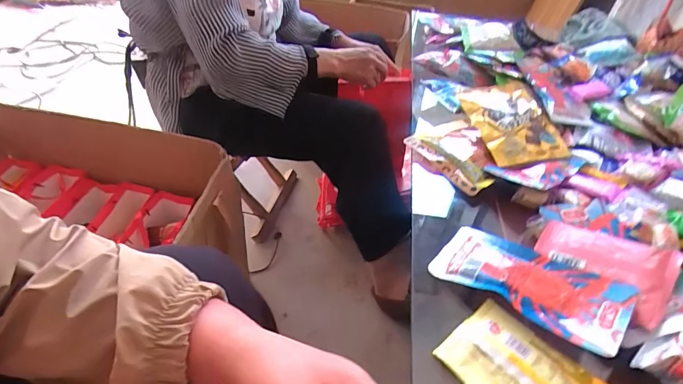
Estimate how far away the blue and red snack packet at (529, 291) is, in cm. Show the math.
Edge pixels: (436, 255), (628, 325)
Real span ≈ 23.6 cm
Span in pixels = √((628 - 436)² + (325 - 255)²) = 204 px
Focal length ≈ 390 px
Distance = focal length × real span / span in pixels = 390 × 23.6 / 204 = 45.1 cm
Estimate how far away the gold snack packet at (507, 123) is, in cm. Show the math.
Edge pixels: (458, 94), (569, 155)
Real span ≈ 22.0 cm
Span in pixels = √((569 - 458)² + (155 - 94)²) = 127 px
Distance = focal length × real span / span in pixels = 390 × 22.0 / 127 = 67.6 cm
